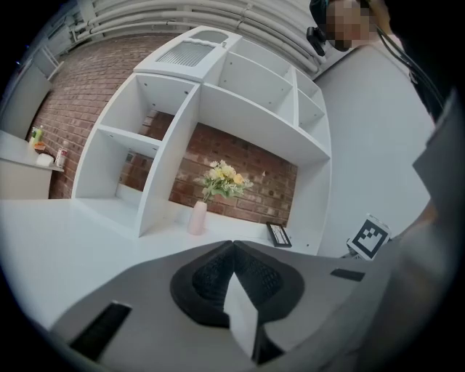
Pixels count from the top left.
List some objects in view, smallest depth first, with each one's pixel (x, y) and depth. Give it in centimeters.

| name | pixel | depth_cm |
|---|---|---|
| pink vase | [195, 226] | 36.5 |
| yellow flower bouquet | [222, 179] | 38.6 |
| black picture frame | [275, 240] | 47.5 |

